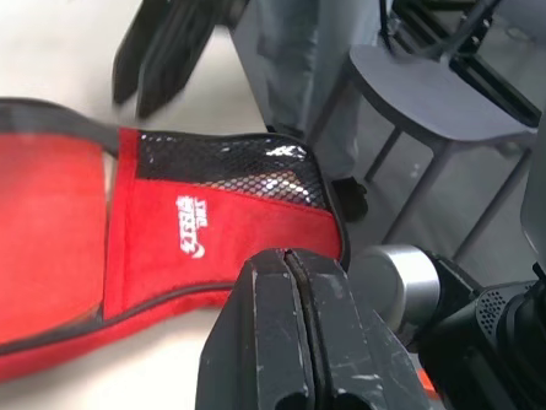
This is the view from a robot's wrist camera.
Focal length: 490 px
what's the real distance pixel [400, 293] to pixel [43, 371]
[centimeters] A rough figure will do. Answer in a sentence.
It comes to 28 centimeters.
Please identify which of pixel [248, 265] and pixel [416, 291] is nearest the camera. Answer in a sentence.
Pixel [248, 265] is the nearer one.
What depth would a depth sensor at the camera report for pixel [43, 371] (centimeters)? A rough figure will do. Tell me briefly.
20 centimeters.
